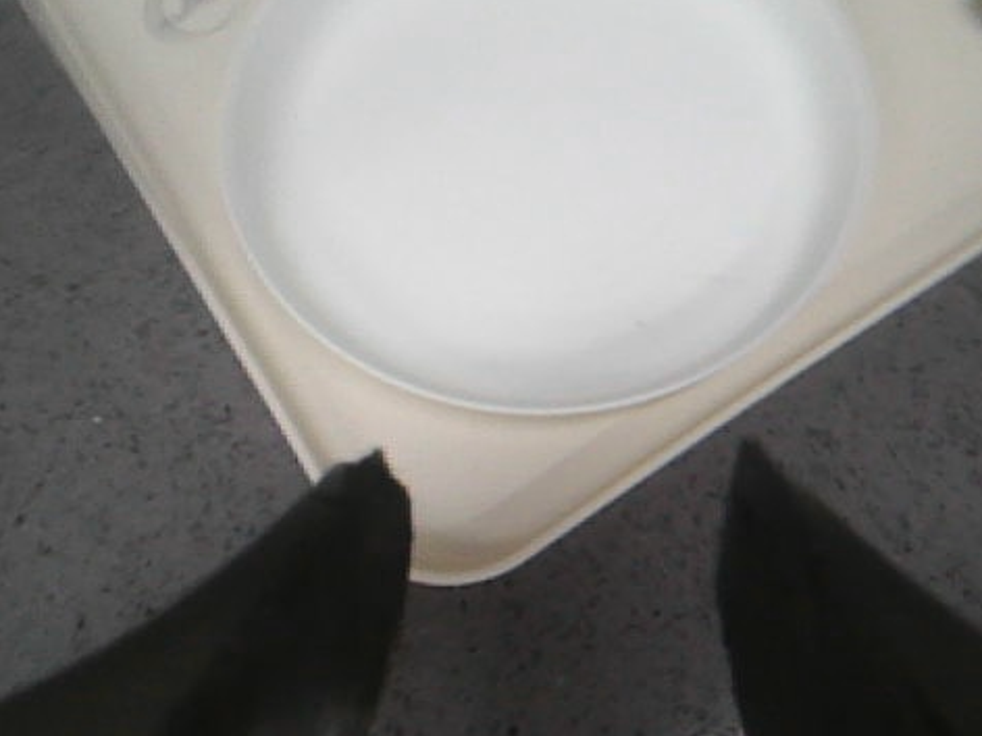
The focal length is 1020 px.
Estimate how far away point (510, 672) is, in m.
0.252
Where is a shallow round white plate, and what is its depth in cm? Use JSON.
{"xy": [552, 113], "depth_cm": 31.5}
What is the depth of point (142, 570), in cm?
26.2
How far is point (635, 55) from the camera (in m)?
0.323
